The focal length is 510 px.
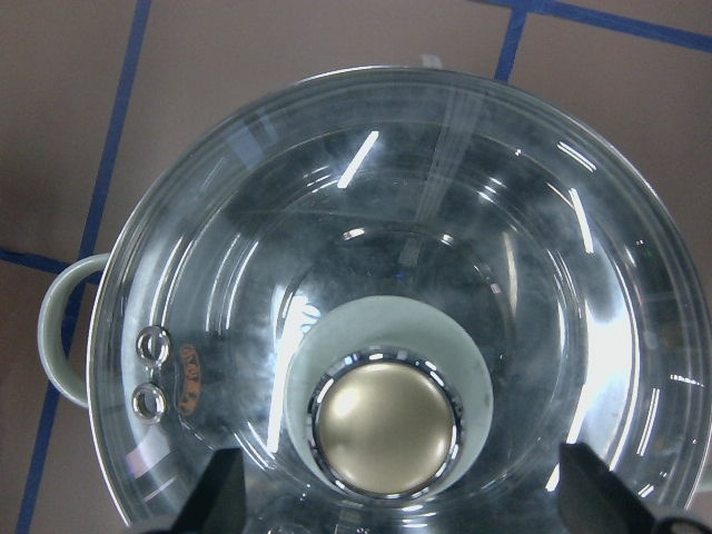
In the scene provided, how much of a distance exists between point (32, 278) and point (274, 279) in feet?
0.671

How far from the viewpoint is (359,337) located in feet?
0.520

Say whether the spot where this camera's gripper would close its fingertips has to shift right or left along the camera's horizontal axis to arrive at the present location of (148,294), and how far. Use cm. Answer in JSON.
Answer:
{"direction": "left", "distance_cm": 10.0}

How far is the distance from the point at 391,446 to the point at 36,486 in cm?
33.2

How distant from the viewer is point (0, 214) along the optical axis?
353mm

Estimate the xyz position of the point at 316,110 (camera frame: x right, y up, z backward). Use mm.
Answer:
(-19, 62, -208)

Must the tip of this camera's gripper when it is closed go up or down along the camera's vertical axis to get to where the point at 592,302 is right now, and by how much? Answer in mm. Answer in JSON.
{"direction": "up", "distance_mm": 43}

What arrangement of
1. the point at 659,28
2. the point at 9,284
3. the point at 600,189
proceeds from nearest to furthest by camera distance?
1. the point at 600,189
2. the point at 659,28
3. the point at 9,284

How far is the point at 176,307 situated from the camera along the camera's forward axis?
8.81 inches

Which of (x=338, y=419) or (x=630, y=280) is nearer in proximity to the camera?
(x=338, y=419)

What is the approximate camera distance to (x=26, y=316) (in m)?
0.353

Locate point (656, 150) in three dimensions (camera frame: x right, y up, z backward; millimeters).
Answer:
(185, 71, -322)

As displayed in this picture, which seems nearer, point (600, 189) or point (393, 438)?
point (393, 438)

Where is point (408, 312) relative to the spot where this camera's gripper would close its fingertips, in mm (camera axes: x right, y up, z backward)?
(4, 45, -5)

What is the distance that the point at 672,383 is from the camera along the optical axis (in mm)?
202

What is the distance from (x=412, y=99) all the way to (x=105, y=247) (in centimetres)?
24.7

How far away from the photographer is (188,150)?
20.5cm

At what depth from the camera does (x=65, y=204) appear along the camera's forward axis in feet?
1.146

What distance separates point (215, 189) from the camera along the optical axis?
21.3 centimetres

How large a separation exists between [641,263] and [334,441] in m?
0.142

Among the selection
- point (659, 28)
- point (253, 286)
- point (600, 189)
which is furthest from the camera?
point (659, 28)

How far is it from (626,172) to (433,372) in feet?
0.374

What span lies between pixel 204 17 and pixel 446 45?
161 millimetres

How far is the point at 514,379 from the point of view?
0.267 meters

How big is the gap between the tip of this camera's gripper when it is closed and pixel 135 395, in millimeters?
117

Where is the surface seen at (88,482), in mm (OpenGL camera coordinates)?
(-188, -150, -350)

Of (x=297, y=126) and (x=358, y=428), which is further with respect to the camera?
(x=297, y=126)
